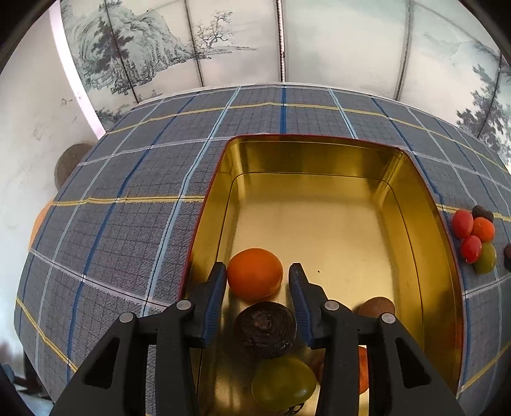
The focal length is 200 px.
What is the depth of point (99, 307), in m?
0.130
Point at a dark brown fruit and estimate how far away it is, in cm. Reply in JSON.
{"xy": [265, 328], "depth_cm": 9.7}
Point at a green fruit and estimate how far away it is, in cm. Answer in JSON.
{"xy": [284, 381], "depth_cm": 7.5}
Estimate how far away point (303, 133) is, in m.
0.246
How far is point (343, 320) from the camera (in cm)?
6.4
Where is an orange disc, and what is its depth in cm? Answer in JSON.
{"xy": [254, 272], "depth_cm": 10.7}
